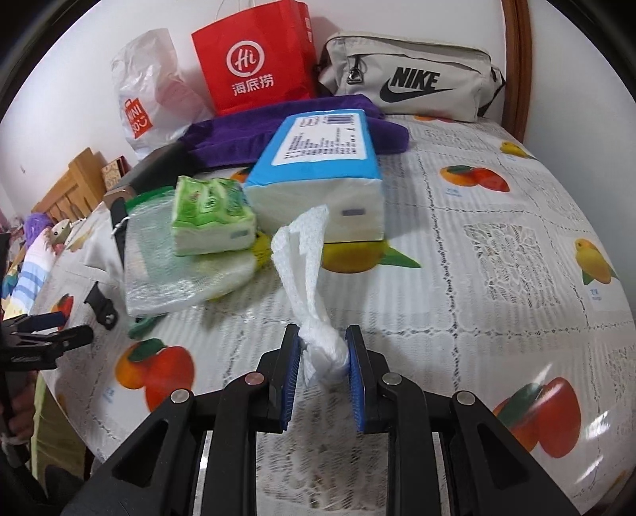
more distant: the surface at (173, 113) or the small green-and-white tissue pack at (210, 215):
the surface at (173, 113)
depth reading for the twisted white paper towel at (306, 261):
12.0 centimeters
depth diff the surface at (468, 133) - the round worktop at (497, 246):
15.4 centimeters
